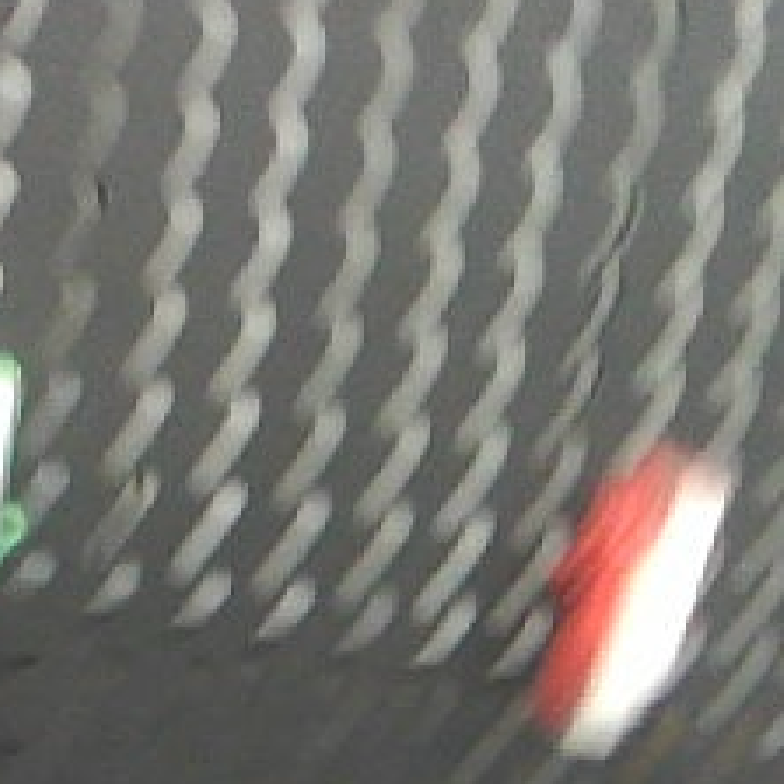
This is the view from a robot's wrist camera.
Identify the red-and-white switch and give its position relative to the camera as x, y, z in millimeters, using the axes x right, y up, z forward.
79, 1, 316
